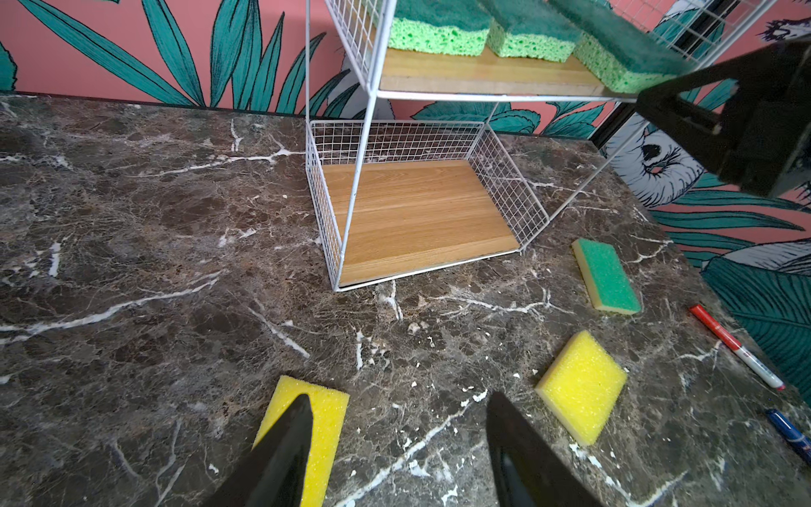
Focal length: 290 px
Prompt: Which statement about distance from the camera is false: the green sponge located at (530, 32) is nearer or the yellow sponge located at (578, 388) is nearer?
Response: the yellow sponge is nearer

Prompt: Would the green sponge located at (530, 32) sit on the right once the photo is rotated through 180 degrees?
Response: no

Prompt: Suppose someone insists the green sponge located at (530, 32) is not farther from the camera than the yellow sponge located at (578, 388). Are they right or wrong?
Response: right

